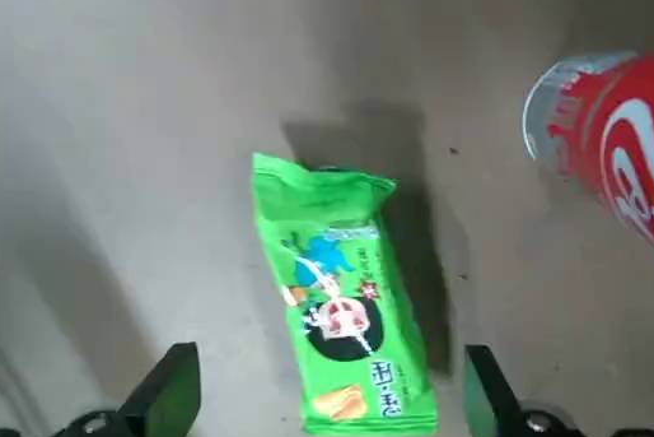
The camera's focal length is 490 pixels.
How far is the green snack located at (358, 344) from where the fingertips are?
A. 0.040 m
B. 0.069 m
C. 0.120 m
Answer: A. 0.040 m
